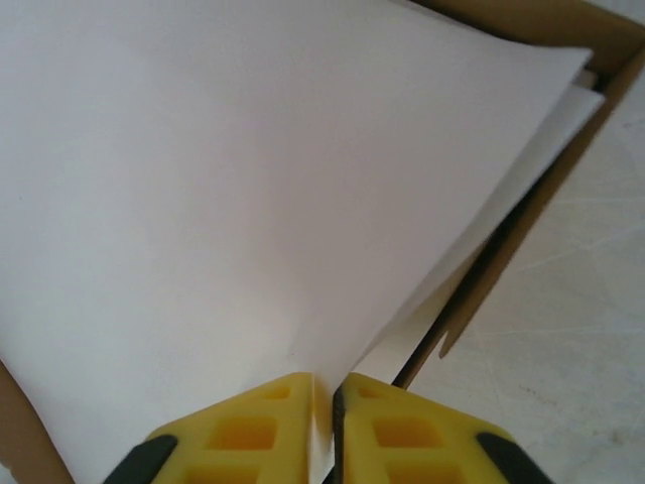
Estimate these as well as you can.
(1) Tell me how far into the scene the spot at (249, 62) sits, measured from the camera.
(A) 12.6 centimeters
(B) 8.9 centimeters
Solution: A
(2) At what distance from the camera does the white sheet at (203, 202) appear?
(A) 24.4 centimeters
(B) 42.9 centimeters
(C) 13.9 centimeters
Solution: C
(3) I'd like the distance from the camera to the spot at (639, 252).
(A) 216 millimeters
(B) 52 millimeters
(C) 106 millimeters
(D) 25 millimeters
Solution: C
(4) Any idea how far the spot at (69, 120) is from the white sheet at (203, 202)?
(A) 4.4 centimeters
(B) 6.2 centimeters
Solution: B
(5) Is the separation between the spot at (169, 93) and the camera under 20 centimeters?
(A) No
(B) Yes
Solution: B
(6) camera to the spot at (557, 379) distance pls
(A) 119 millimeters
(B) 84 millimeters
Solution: A
